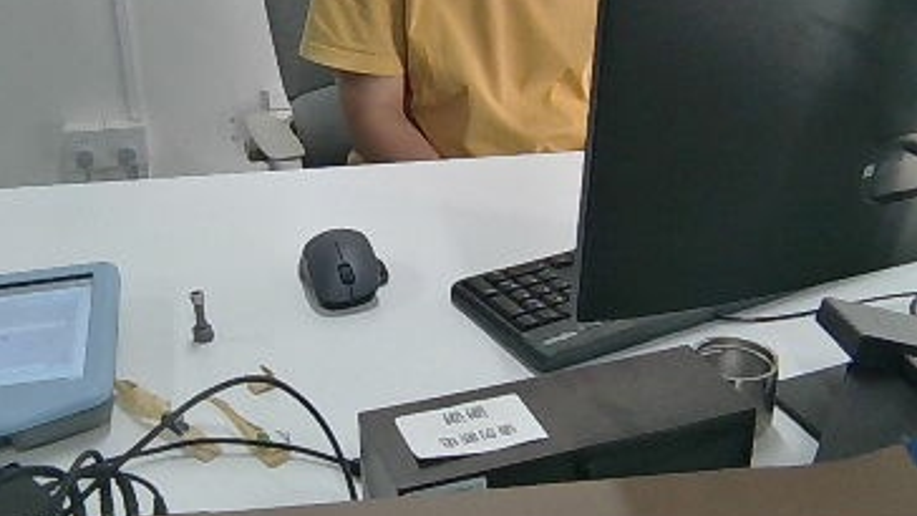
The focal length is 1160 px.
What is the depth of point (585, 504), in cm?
56.6
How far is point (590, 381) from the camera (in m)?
0.734
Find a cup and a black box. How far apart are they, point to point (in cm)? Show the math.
Cup: pixel (744, 363), depth ≈ 79.8 cm
Black box: pixel (656, 414), depth ≈ 69.7 cm
Offset in the image plane ≈ 8.5 cm
Depth offset = 79.8 − 69.7 = 10.1 cm
Distance = √(offset in the image plane² + depth offset²) = √(8.5² + 10.1²) = 13.2 cm
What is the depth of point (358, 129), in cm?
144.0
